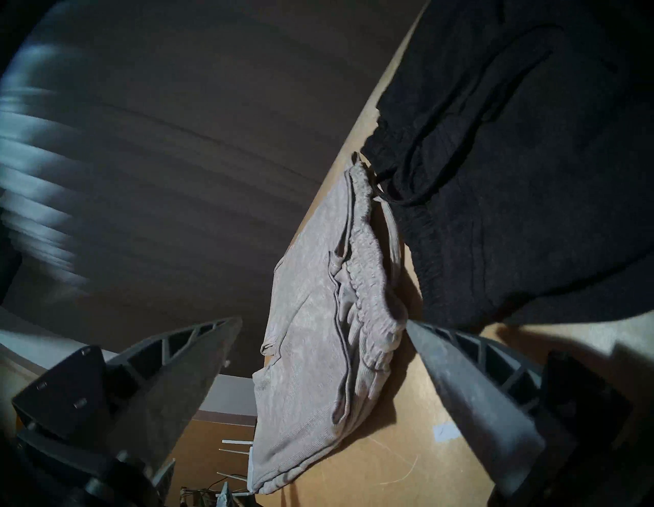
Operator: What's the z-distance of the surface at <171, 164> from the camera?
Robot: Roughly 1.056 metres from the viewpoint.
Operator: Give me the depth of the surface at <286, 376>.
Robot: The depth is 0.396 metres.
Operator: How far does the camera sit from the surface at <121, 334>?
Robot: Roughly 1.790 metres.
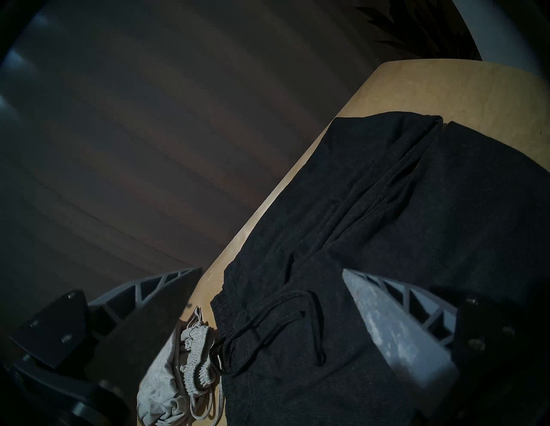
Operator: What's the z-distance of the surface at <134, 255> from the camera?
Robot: Roughly 1.060 metres from the viewpoint.
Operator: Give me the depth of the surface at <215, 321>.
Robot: The depth is 0.431 metres.
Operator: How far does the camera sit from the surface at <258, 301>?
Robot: Roughly 0.338 metres.
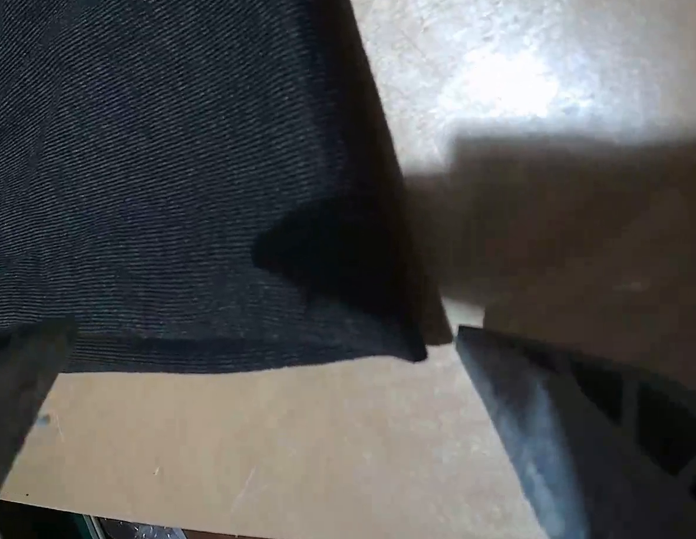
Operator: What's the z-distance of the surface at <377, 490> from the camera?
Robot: Roughly 0.168 metres from the viewpoint.
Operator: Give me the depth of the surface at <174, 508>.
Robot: The depth is 0.240 metres.
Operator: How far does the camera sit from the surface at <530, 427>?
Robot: Roughly 0.095 metres.
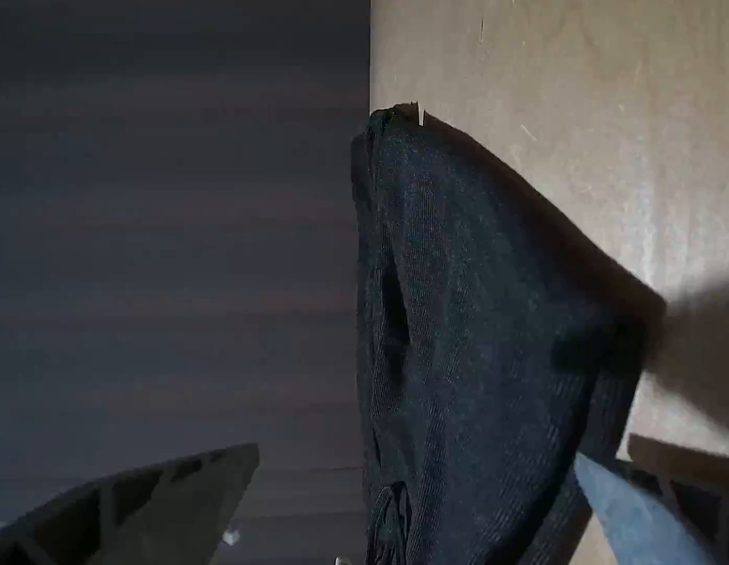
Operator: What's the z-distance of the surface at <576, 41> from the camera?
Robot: Roughly 0.133 metres from the viewpoint.
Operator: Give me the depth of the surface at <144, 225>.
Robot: The depth is 1.123 metres.
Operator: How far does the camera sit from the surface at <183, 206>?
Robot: Roughly 1.113 metres.
